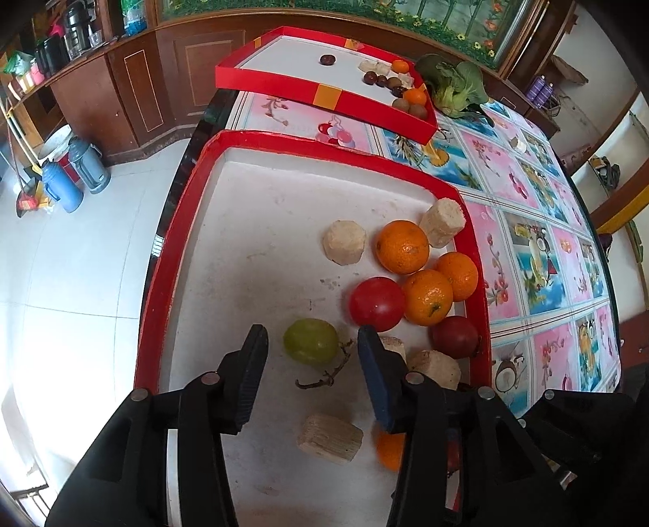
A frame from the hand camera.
Say which is more distant from the camera: the surface at (200,314) or the surface at (158,159).
surface at (158,159)
Where along the depth axis is the surface at (209,172), counting from the camera (millimeters)?
152
Say which is more distant from the camera: the surface at (316,471) or the surface at (239,77).
surface at (239,77)
From this vantage point, how far off is the bare stem at (329,379) (millimeters)?
133
Please report the distance between the lens and the surface at (281,187). Report lengths in millimeters.
177
what is distance of the surface at (386,213) to the camera
Report lengths in millimeters.
188
Between the bare stem at (329,379) and the surface at (386,213), how far is it (millimeters)?
129
What distance is there between the surface at (158,159) and the surface at (316,471) (millimeters)?
1490
